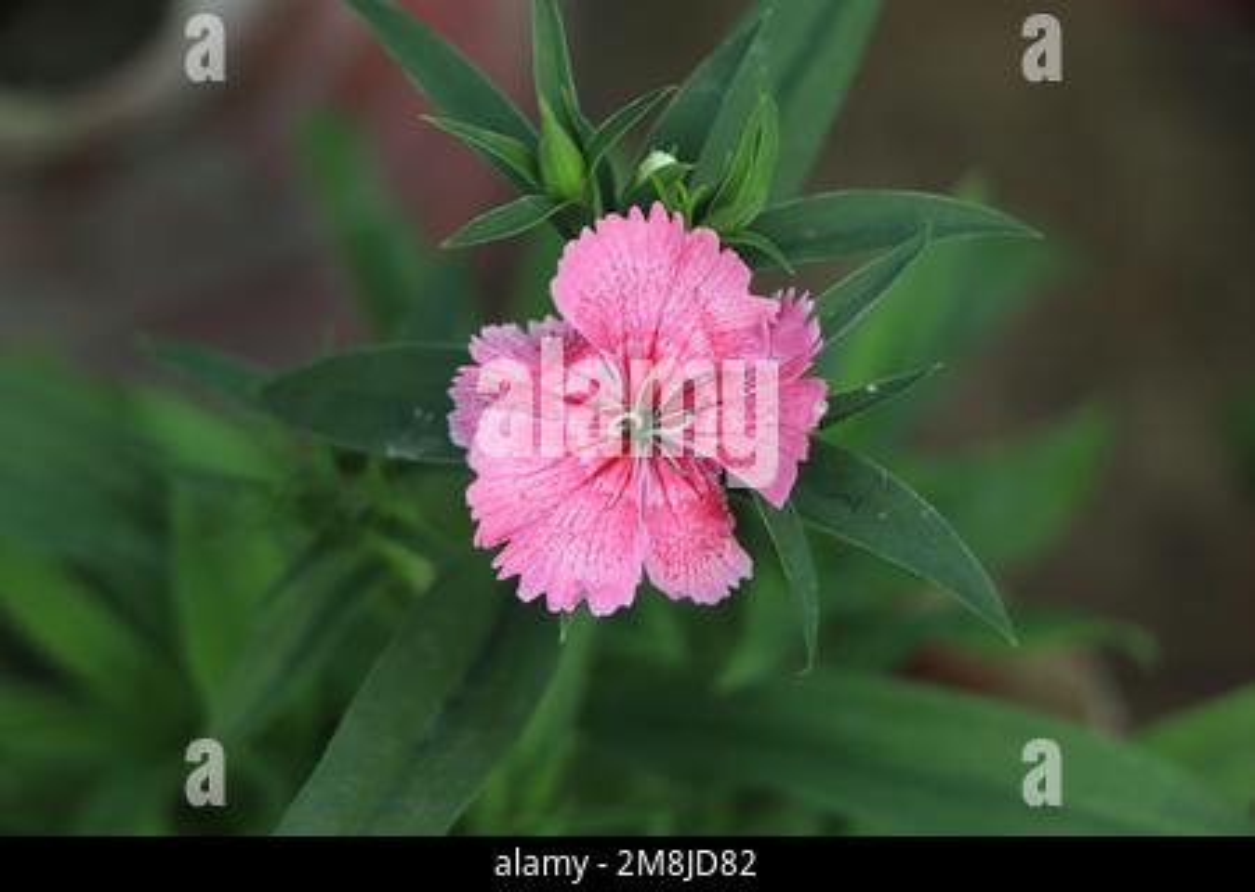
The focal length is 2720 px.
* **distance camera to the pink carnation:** 242 mm
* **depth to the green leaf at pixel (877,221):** 257 mm
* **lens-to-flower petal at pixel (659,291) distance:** 241 mm
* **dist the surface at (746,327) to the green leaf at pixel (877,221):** 25 mm
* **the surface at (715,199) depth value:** 248 mm
